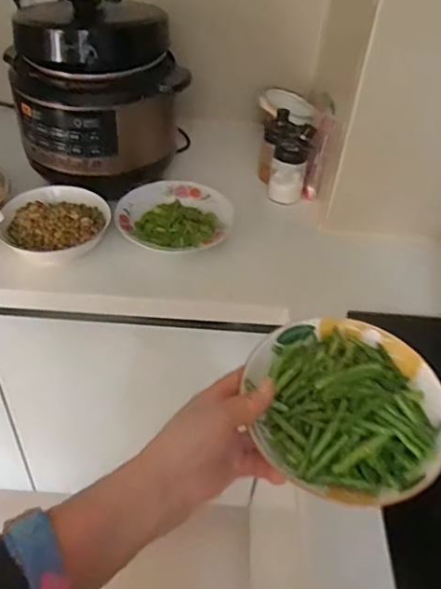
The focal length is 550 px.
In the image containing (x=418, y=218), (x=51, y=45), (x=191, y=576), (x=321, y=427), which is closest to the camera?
(x=321, y=427)

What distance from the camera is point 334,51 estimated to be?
3.708 feet

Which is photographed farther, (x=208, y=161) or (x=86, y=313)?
(x=208, y=161)

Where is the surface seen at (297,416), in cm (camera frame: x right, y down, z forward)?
(6.5, 10.3, 46.5)

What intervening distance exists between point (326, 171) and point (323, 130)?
0.240 feet

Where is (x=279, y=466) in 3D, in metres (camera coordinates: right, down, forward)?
(0.048, 0.139, 0.442)

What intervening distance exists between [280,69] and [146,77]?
1.471 ft

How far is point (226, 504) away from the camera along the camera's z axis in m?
1.296

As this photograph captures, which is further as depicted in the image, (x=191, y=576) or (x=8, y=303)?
(x=191, y=576)

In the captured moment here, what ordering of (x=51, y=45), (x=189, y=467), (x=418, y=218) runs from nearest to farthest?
(x=189, y=467), (x=51, y=45), (x=418, y=218)

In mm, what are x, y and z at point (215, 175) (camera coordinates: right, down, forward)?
(-13, -284, 1322)

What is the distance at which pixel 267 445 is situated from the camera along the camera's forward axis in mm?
453

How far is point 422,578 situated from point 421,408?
21.0cm

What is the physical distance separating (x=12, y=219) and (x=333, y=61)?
0.722 meters

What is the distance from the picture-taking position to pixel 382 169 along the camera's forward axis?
1010 millimetres

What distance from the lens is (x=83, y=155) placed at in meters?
0.901

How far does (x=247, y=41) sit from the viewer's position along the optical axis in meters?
1.240

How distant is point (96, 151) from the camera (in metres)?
0.892

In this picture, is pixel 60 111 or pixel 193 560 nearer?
pixel 60 111

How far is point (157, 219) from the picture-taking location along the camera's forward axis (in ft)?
2.987

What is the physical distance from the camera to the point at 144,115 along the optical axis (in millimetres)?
938

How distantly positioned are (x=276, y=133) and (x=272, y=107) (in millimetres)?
61

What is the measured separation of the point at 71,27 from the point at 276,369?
0.667 m
